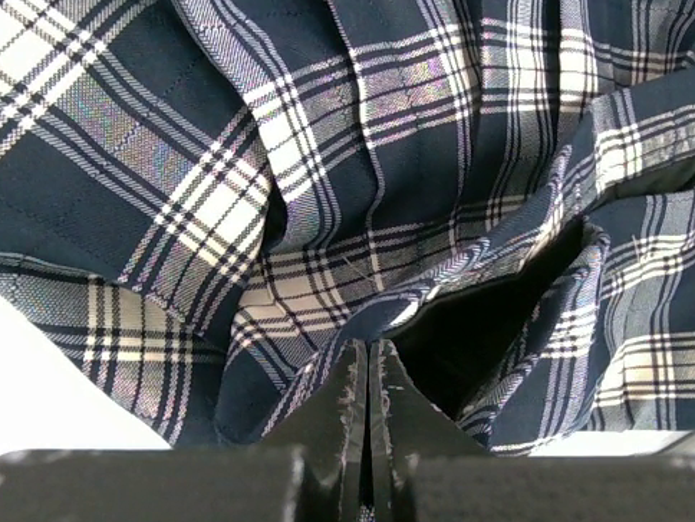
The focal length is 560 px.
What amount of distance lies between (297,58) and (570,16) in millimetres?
130

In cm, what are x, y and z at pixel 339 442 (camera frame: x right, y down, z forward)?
(-0.1, 2.6, 8.3)

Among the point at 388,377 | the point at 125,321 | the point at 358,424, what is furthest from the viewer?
the point at 125,321

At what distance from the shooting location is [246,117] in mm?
185

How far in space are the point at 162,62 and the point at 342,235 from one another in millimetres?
83

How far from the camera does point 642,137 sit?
24.0 centimetres

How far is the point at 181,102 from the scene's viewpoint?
179 mm

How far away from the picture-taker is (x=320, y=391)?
107 mm

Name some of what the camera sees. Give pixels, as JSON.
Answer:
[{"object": "fabric", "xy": [372, 318]}]

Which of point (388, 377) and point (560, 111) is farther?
point (560, 111)

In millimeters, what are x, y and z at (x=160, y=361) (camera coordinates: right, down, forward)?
(-58, 31, 179)

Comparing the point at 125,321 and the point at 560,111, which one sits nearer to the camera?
the point at 125,321

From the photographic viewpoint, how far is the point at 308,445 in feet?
0.268

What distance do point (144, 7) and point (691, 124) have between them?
8.68 inches

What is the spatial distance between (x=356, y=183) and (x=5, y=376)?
0.432 ft

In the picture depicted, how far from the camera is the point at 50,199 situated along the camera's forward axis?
153mm

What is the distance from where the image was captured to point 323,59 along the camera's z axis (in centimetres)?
19.3

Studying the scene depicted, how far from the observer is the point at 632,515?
0.111ft
